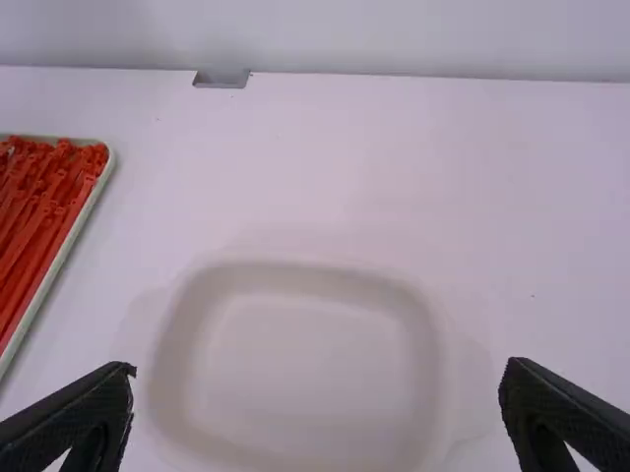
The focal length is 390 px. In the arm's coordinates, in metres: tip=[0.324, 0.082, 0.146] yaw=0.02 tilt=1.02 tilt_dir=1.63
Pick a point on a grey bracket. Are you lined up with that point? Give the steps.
Grey bracket: pixel (221, 80)
Where the gripper would land, going straight down: (336, 444)
Gap right in the image ~ -0.126 m
Gap up in the image ~ 0.389 m
Image right, in the arm's axes = (cos(yaw), sin(yaw)) = (cos(0.02), sin(0.02)) = (1.000, 0.020)
Image up, in the arm's axes = (-sin(yaw), cos(yaw)) = (-0.020, 1.000)
Move = gap right * image right + gap up * image up = -0.126 * (1.000, 0.020) + 0.389 * (-0.020, 1.000) = (-0.134, 0.386) m
Target = tip + move = (0.324, 0.082) + (-0.134, 0.386) = (0.190, 0.468) m
Length of the move = sqrt((-0.134)**2 + 0.386**2) = 0.409 m
Lined up (within 0.02 m)? 0.409 >= 0.02, so no
